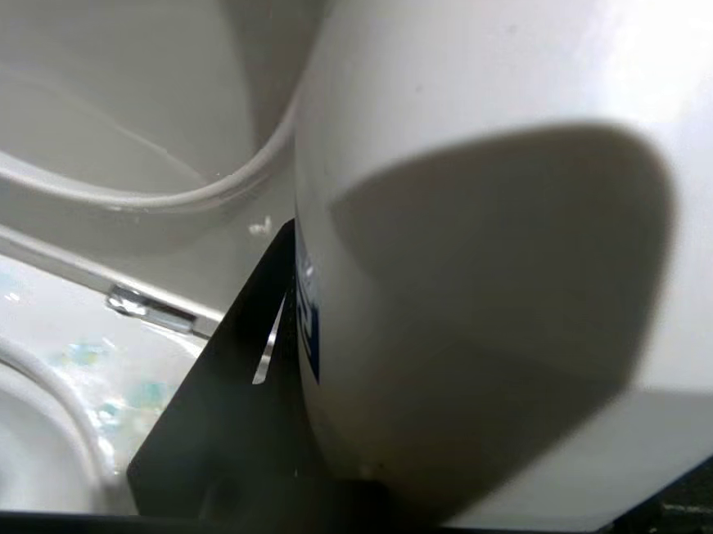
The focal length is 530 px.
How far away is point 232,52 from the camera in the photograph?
0.217 metres

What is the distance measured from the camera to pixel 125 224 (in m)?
0.283

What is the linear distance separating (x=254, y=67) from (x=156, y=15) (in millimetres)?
42

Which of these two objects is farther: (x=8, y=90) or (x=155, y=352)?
(x=155, y=352)

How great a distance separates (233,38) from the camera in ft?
0.693

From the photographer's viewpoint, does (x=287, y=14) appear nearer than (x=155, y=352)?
Yes

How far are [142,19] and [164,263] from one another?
138 mm

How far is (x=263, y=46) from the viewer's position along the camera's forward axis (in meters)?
0.210

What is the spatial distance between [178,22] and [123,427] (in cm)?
25.9

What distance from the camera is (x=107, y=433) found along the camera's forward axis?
34.8 cm

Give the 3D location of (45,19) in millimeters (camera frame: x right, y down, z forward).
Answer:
(-129, -103, 221)

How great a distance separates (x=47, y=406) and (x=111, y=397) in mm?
70

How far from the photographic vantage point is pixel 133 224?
282 millimetres

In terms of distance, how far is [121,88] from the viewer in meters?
0.240

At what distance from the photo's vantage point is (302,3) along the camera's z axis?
7.50 inches

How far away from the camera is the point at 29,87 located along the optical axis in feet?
0.803

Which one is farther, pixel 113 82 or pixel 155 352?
pixel 155 352

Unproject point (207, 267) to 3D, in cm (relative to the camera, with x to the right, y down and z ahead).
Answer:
(-8.4, 0.0, 30.5)

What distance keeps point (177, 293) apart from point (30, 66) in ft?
0.486

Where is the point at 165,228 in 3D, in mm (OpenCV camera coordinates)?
(-99, -20, 281)

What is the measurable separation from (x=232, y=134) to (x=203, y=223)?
5.1cm
